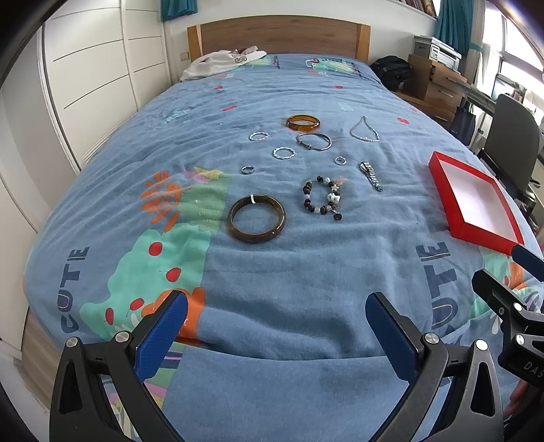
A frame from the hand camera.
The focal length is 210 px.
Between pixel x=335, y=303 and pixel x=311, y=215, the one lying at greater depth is pixel x=311, y=215.
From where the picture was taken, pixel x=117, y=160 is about 39.6 centimeters away.
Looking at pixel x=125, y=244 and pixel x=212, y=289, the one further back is pixel x=125, y=244.
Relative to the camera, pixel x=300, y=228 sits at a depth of 25.8 centimeters.
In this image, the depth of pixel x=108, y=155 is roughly 43.1 centimeters.
